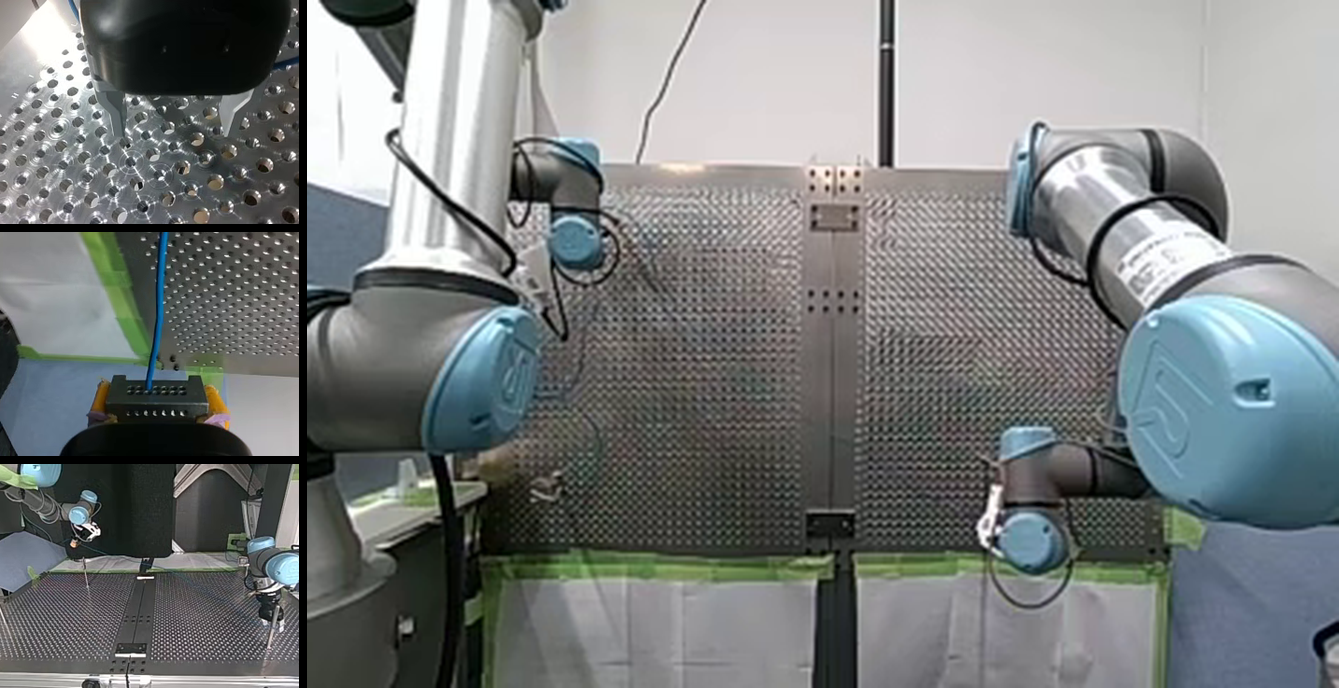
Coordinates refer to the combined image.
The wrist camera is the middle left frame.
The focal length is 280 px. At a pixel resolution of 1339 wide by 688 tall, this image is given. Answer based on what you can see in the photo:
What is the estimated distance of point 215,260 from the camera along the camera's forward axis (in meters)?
0.323

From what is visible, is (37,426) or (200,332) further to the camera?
(37,426)

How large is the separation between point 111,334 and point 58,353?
0.179 metres

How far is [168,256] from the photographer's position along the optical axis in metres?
0.332

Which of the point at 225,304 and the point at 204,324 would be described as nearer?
the point at 225,304

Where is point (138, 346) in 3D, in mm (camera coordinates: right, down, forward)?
(-19, 4, 507)

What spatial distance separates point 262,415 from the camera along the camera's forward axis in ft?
2.853

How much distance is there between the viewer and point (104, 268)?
369 mm

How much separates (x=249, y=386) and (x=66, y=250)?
0.747 meters

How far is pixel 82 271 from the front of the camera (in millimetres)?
387

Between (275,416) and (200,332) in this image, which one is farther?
(275,416)

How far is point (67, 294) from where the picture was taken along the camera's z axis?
0.438m

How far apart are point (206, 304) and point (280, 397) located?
2.078 feet

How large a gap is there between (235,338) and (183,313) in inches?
3.63

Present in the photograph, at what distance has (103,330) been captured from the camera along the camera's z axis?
1.613 feet

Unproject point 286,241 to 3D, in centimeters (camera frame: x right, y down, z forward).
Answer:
(13.9, -10.3, 28.7)

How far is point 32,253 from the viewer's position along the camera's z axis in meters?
0.392
